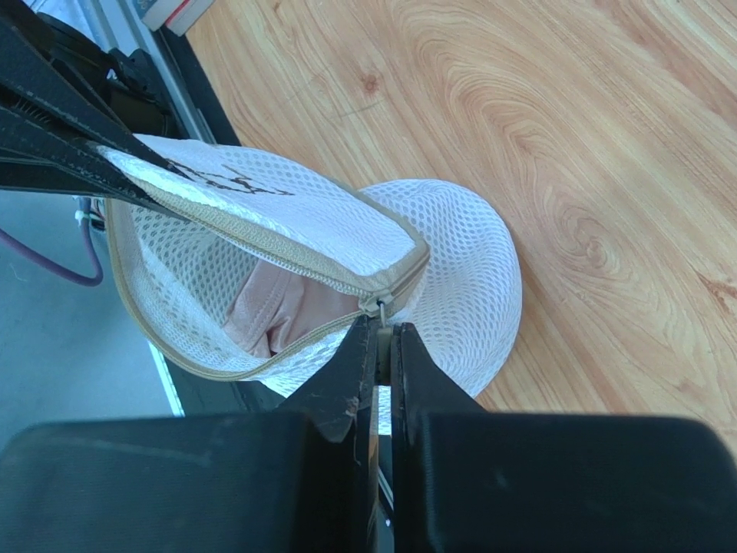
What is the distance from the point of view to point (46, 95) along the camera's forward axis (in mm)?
135

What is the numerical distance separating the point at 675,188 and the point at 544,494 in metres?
0.284

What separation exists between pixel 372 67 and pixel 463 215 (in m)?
0.153

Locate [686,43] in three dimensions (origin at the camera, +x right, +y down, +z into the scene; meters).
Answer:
(0.180, -0.131, 0.268)

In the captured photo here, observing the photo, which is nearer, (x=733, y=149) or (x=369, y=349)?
(x=369, y=349)

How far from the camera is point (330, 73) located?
383 millimetres

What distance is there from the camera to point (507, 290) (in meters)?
0.261

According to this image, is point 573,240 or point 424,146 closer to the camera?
point 573,240

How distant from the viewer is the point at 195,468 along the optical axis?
0.108 ft

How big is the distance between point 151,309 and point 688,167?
272 millimetres

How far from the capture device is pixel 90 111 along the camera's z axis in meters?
0.142

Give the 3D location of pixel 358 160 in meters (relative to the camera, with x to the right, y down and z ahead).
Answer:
(-0.007, -0.084, 0.359)

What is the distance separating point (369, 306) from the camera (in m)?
0.141

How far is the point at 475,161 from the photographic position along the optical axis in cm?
31.6

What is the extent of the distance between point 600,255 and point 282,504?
0.278 m

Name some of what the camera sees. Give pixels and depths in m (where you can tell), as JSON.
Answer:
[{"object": "bra", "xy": [275, 311], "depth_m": 0.202}, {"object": "laundry bag", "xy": [459, 265]}]

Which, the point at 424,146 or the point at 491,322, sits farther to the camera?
the point at 424,146

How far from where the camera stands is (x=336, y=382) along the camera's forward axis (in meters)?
0.095
